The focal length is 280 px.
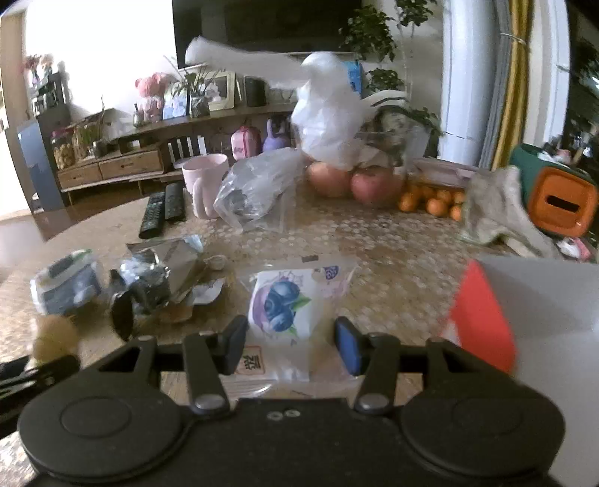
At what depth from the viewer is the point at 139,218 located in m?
0.493

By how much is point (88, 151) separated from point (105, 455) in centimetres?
247.8

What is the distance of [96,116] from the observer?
1583mm

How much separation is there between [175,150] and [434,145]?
66.91 inches

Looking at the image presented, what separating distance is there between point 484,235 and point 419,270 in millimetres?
156

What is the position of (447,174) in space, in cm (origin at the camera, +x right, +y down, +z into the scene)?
(30.1, -15.8, 47.0)

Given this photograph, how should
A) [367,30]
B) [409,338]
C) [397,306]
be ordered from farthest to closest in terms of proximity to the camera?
[367,30]
[397,306]
[409,338]

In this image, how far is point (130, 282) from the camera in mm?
260

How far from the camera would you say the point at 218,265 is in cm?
36.0

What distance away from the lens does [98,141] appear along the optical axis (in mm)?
1579

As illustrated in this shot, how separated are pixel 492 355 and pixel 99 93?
2605 millimetres

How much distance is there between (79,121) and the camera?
1.558 meters

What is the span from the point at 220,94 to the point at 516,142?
72.27 inches

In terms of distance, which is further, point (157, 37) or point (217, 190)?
point (157, 37)

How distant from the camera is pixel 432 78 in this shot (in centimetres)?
130.6

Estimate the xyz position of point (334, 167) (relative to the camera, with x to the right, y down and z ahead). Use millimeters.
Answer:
(66, -146, 444)

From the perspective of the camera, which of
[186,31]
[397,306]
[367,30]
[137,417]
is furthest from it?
[186,31]

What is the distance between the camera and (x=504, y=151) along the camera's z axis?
1.105 metres

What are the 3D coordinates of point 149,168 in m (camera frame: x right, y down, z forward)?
(-0.971, -0.585, 1.618)

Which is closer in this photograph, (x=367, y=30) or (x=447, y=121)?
(x=367, y=30)

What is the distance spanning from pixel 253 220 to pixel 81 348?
31.1cm

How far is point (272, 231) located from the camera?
0.425 meters
